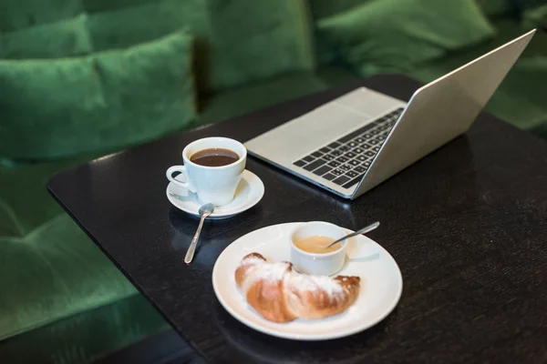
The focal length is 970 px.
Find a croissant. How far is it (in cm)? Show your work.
Location: (292, 290)
Edge pixels: (235, 280), (353, 300)
Apparent size = sqrt((353 - 235)^2 + (300 - 280)^2) = 120 px
Real size: about 13.9 cm
Distance = focal length * real size / apparent size = 970 * 13.9 / 120 = 112.4 cm
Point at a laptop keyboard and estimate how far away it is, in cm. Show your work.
Location: (350, 153)
Edge pixels: (315, 174), (402, 111)
Apparent size = sqrt((402 - 315)^2 + (174 - 111)^2) = 107 px
Real size: about 15.9 cm
Distance = focal length * real size / apparent size = 970 * 15.9 / 107 = 144.1 cm
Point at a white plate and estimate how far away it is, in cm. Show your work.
Location: (322, 328)
Edge pixels: (212, 276), (400, 294)
Apparent size = sqrt((400 - 212)^2 + (294 - 276)^2) = 189 px
Real size: about 22.8 cm
Distance = focal length * real size / apparent size = 970 * 22.8 / 189 = 117.0 cm
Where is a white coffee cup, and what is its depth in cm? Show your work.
Location: (211, 176)
Edge pixels: (172, 182), (246, 159)
Apparent size = sqrt((246 - 172)^2 + (182 - 159)^2) = 77 px
Real size: about 10.3 cm
Distance = focal length * real size / apparent size = 970 * 10.3 / 77 = 129.8 cm
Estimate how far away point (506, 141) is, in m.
1.504
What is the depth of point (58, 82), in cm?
178.1
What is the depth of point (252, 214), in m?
1.321
